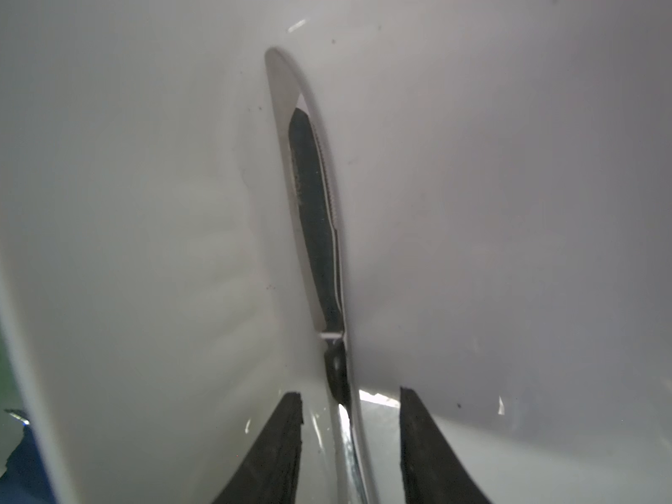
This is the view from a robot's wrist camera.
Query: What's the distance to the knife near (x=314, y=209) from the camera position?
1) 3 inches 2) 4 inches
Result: 2
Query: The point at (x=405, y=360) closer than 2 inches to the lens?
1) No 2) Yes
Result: 1
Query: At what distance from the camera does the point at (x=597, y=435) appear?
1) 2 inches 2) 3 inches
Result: 2
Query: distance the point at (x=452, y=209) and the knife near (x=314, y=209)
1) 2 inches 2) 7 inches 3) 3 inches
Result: 1
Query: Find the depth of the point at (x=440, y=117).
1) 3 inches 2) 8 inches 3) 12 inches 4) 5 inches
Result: 1
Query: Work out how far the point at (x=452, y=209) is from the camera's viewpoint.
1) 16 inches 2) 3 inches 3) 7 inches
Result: 2
